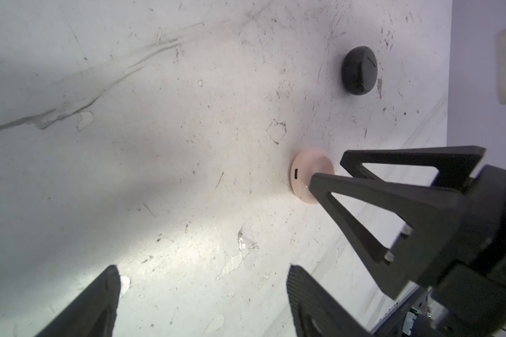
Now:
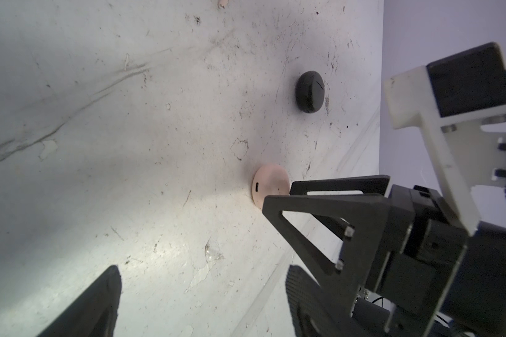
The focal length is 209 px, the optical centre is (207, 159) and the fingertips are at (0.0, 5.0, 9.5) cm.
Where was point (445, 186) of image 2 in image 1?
out of view
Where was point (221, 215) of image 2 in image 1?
[256, 202]
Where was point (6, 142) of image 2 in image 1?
[48, 112]
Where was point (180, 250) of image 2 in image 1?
[212, 234]
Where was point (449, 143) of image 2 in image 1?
out of view
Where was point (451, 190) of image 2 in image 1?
out of view
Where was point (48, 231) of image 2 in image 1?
[84, 200]
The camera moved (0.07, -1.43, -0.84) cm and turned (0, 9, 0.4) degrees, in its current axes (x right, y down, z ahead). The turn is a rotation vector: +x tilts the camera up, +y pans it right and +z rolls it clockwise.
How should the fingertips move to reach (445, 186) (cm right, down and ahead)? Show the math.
Match in image 1: out of view, so can't triangulate
Estimated depth ≈ 11.9 cm
Right of the camera = (x − centre x) × depth / focal length = (445 − 207) × 11.9 / 209 = 13.6 cm
Down from the camera = (y − centre y) × depth / focal length = (186 − 159) × 11.9 / 209 = 1.5 cm
Offset = (right, down, depth) − fingertips = (13.6, 1.5, 11.9) − (0.0, 5.0, 9.5) = (13.6, -3.5, 2.4) cm
Between the fingers? no
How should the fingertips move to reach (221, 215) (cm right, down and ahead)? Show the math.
Match in image 1: (256, 202)
Lens distortion: small
Without the rotation = (256, 202) rotated by (0, -9, -0.4) degrees = (223, 201)
Shift in y = 201 − 215 = -14 px
Pixels from centre = 201 − 159 = 42 px
Depth = (focal length × move down − pixels from centre × move ahead) / shift = (209 × (-1.43) − 42 × (-0.84)) / (-14) = (-298.87 − (-35.28)) / (-14) = -263.59 / (-14) = 18.8 cm
Right of the camera ≈ 1.2 cm
Down from the camera ≈ 4.8 cm
Offset = (right, down, depth) − fingertips = (1.2, 4.8, 18.8) − (0.0, 5.0, 9.5) = (1.2, -0.2, 9.3) cm
Between the fingers? no
